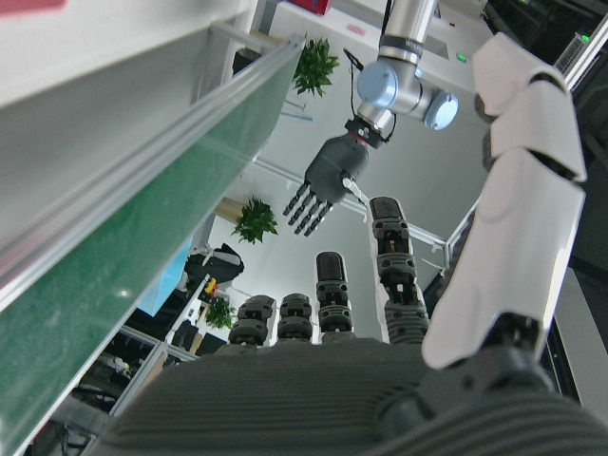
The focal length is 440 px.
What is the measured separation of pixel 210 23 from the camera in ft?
3.712

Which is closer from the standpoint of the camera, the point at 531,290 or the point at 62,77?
the point at 531,290

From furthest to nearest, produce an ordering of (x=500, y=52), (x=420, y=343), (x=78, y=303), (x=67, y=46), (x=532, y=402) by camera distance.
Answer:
(x=67, y=46)
(x=78, y=303)
(x=420, y=343)
(x=500, y=52)
(x=532, y=402)

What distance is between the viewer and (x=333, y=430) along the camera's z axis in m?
0.073

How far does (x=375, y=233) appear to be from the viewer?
20.4 centimetres

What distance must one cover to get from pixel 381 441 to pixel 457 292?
0.029m

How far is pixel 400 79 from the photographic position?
75.9cm

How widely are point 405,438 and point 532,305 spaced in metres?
0.030

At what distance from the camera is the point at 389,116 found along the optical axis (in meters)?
0.791

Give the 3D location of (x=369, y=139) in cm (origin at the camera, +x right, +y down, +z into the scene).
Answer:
(11.4, -16.5, 79.1)

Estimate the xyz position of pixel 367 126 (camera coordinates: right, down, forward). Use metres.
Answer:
(0.110, -0.186, 0.786)

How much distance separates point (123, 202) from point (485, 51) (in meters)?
0.390

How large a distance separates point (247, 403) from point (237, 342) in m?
0.119

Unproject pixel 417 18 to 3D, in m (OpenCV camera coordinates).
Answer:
(0.188, -0.357, 0.738)

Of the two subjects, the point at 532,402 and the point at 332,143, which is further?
the point at 332,143

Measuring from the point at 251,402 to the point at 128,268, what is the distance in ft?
1.513

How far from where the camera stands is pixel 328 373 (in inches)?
3.41

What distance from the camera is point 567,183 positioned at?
8.0cm

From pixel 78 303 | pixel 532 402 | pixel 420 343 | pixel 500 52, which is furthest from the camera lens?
pixel 78 303

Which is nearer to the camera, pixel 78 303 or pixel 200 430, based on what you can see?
pixel 200 430

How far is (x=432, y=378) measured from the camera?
0.247 ft

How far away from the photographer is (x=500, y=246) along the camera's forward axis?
76 mm

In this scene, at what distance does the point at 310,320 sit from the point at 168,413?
146 millimetres
